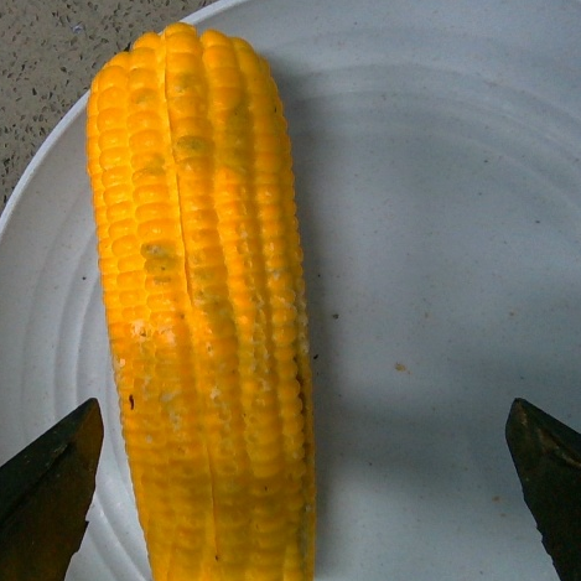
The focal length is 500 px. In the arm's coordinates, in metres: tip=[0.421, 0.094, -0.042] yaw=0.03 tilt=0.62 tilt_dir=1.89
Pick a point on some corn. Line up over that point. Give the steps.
Corn: pixel (198, 309)
Where the gripper would land: (297, 406)
Offset right in the picture ≈ -0.019 m
Offset up in the picture ≈ 0.020 m
Picture right, in the arm's axes = (cos(yaw), sin(yaw)) = (cos(0.03), sin(0.03)) = (1.000, 0.030)
Picture up, in the arm's axes = (-sin(yaw), cos(yaw)) = (-0.030, 1.000)
Move = offset right × picture right + offset up × picture up = -0.019 × (1.000, 0.030) + 0.020 × (-0.030, 1.000) = (-0.020, 0.019) m
New position = tip + move = (0.421, 0.094) + (-0.020, 0.019) = (0.401, 0.113) m
Length of the move = √((-0.020)² + 0.019²) = 0.028 m
Lined up before moving (within 0.02 m)? 0.028 ≥ 0.02, so no
